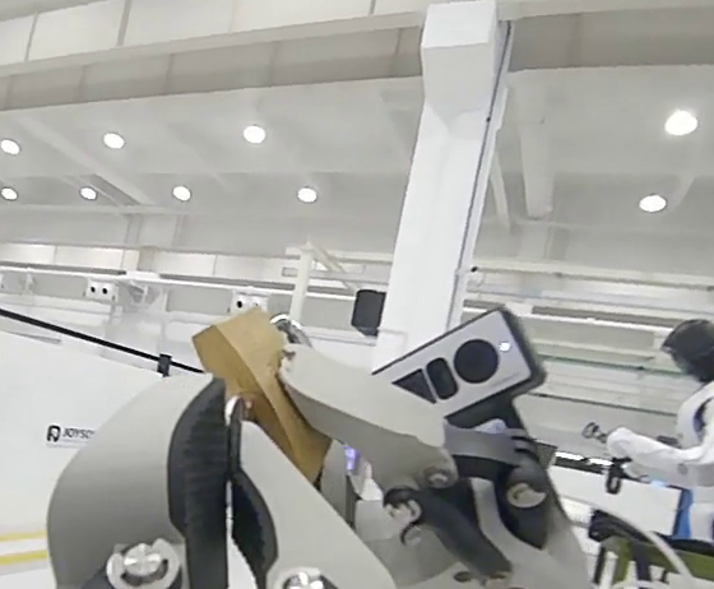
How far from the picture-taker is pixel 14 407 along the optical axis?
2.55 meters

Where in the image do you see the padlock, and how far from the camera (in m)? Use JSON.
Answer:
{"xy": [258, 375], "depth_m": 0.139}

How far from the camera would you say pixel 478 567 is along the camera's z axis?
157 millimetres

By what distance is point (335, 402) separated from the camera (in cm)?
14.4

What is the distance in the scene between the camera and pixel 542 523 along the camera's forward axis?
6.27 inches

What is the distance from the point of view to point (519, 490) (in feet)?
0.51
